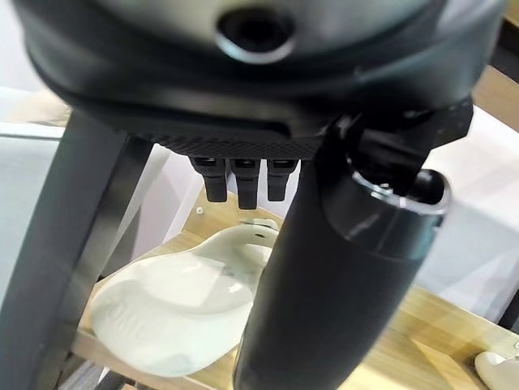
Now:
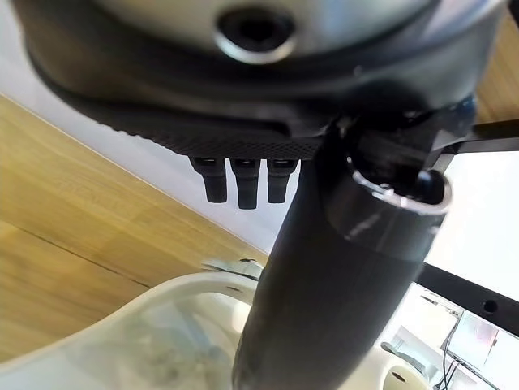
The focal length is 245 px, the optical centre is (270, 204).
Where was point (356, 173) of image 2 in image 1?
on the gripper
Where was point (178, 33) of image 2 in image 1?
on the gripper
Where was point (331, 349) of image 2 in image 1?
on the gripper
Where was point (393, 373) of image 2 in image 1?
out of view
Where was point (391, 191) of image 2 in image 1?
on the gripper
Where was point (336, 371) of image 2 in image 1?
on the gripper
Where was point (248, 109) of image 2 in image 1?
on the gripper
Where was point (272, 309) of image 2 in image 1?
on the gripper
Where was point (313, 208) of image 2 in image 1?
on the gripper
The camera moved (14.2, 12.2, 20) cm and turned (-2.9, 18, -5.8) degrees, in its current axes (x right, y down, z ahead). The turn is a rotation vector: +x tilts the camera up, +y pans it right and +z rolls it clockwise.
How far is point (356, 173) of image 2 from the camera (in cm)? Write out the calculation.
Match in image 1: it moves with the camera, so can't triangulate
Estimated depth: about 5.0 cm
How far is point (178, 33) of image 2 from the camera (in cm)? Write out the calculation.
Match in image 1: it moves with the camera, so can't triangulate
Estimated depth: about 4.2 cm
